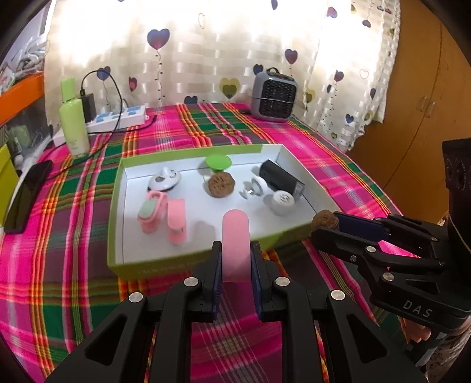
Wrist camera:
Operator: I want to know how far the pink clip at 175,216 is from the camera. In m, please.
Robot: approx. 0.163 m
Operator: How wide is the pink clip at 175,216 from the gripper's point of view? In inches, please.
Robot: approx. 0.7 in
